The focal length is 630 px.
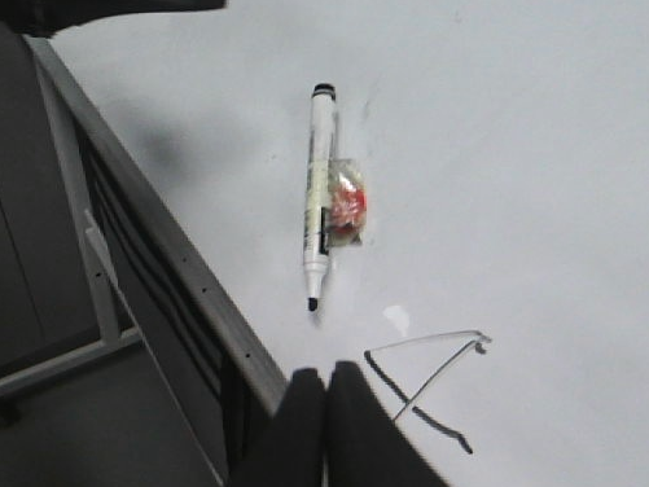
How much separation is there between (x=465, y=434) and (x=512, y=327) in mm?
56

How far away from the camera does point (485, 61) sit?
1.192 ft

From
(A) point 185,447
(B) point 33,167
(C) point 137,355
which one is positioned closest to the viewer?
(B) point 33,167

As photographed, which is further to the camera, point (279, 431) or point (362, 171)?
point (362, 171)

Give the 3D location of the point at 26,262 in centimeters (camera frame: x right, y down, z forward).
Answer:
(-57.4, 3.6, 123.7)

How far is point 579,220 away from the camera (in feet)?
0.997

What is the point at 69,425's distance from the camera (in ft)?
4.416

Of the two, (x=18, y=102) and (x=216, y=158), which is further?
(x=18, y=102)

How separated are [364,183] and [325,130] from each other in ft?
0.135

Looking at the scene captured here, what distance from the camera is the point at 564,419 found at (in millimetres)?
281

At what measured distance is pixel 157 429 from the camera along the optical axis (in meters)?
1.349

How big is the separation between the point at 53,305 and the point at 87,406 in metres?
0.237

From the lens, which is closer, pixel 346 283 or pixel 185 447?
pixel 346 283

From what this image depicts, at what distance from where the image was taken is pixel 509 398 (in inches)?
11.68

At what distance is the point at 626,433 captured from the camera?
265 mm

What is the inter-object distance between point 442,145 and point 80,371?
1.291m

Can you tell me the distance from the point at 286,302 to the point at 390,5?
206mm

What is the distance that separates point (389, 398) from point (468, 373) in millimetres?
45

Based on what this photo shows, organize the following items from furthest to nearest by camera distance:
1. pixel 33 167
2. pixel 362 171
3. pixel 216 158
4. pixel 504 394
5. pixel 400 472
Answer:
pixel 33 167 → pixel 216 158 → pixel 362 171 → pixel 504 394 → pixel 400 472

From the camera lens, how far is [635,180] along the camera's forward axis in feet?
0.965

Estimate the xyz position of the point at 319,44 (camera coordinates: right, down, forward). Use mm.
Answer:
(-4, -140, 448)

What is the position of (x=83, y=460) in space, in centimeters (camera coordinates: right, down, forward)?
(-48.3, 43.5, 129.0)

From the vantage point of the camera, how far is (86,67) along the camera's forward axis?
618mm
